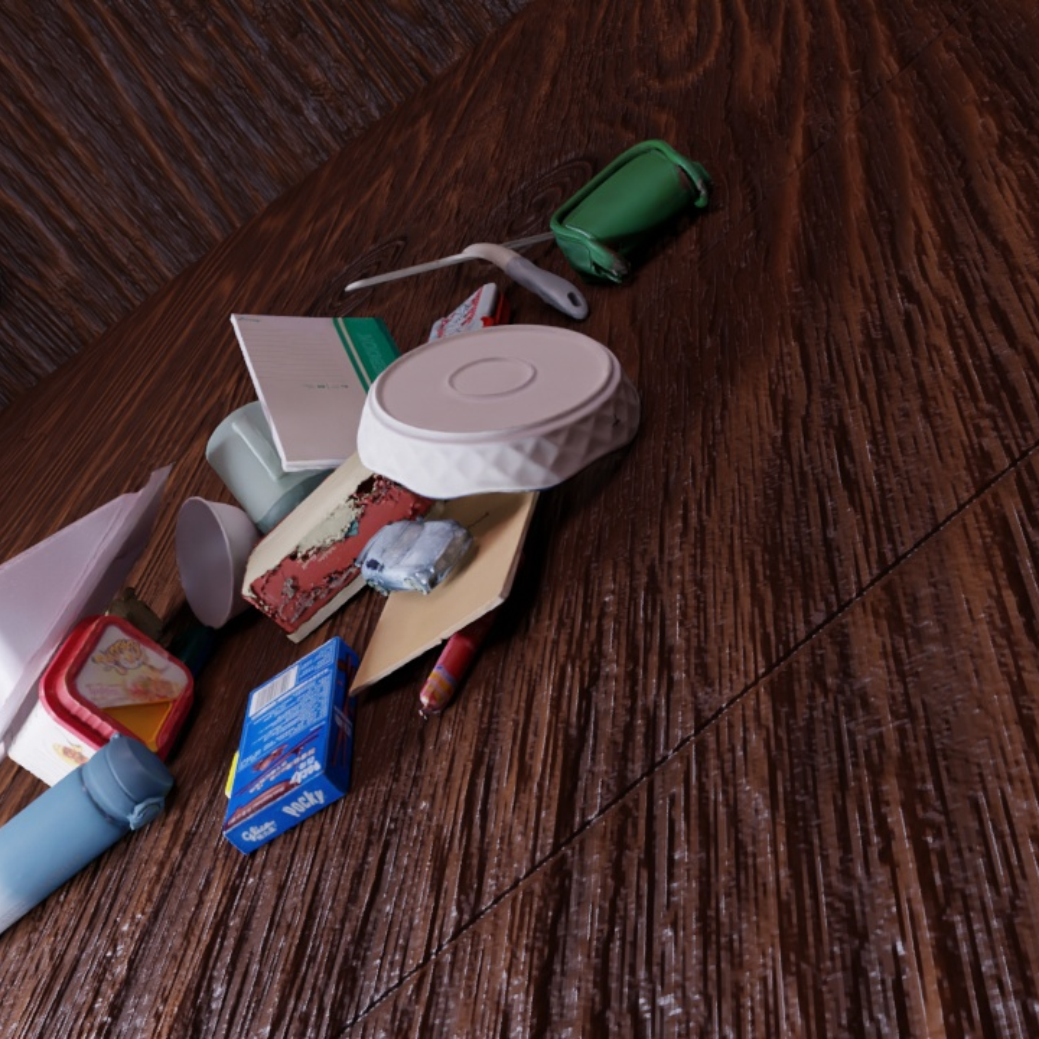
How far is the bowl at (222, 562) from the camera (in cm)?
118.0
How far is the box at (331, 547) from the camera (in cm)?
104.2
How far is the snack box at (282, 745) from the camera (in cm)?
88.9
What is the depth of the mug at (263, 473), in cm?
114.1
